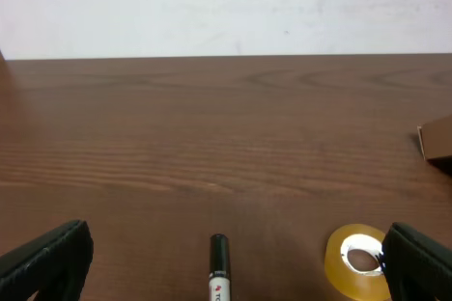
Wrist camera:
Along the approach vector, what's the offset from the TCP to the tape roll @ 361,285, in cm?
8 centimetres
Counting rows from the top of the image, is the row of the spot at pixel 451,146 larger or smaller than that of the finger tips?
Smaller
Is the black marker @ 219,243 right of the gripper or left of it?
Left
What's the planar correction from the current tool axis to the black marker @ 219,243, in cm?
Left 1 centimetre, down 13 centimetres
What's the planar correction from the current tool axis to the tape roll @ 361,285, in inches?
Right 4 inches / down 5 inches
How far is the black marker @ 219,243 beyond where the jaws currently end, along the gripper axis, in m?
0.12 metres
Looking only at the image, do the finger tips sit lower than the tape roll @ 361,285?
No
